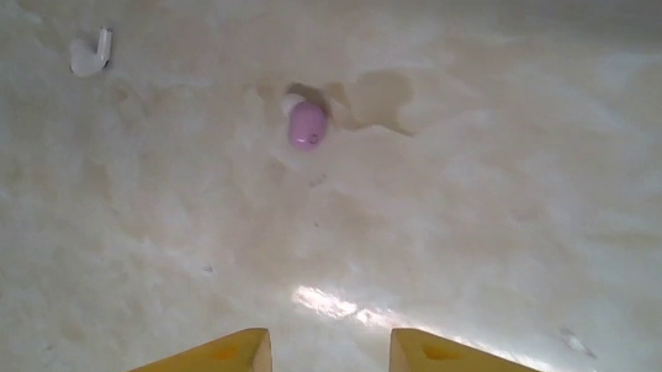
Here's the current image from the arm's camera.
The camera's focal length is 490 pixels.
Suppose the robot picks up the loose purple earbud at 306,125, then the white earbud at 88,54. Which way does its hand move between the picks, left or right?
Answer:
left
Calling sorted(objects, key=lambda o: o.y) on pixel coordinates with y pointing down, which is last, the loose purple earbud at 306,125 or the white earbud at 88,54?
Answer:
the loose purple earbud
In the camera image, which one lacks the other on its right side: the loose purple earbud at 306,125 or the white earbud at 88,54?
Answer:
the loose purple earbud
